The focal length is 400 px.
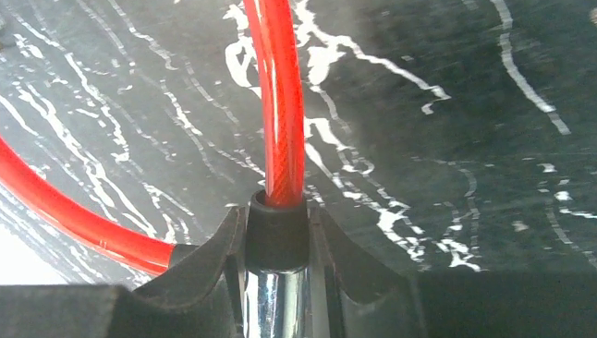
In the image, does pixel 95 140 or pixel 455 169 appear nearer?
pixel 455 169

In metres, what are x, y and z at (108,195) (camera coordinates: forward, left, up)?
(0.319, 0.154, -0.021)

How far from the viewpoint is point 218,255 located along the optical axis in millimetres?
104

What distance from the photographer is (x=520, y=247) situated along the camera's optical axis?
0.170 m

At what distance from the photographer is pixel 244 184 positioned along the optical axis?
0.747 feet

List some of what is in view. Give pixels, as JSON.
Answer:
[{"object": "red cable", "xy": [280, 106]}]

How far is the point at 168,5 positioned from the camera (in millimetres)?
167

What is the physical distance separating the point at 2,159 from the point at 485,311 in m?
0.185

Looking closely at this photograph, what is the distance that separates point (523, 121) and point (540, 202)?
3.7 cm

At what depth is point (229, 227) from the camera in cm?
12.6

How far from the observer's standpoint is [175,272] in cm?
9.2

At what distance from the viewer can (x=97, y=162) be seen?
29.3cm

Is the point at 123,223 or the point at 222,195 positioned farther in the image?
the point at 123,223

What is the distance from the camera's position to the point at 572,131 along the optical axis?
130 millimetres

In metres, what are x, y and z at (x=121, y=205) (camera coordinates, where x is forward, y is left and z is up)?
(0.323, 0.145, -0.030)

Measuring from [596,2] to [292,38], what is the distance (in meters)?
0.081

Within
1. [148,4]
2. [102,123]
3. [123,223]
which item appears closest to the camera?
[148,4]

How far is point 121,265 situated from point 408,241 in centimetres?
33.7
